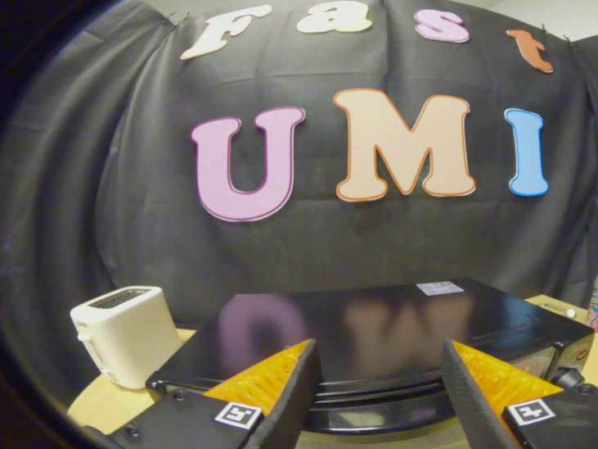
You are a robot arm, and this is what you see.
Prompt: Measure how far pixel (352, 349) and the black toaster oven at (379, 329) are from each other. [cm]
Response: 3.8 centimetres

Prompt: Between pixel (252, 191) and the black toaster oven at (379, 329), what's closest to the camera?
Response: The black toaster oven at (379, 329)

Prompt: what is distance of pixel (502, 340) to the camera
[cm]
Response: 13.3 centimetres

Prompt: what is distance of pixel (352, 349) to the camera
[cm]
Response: 17.0 centimetres

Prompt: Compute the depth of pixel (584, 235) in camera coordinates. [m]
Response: 0.523 metres

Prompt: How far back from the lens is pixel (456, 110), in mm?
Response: 555 millimetres

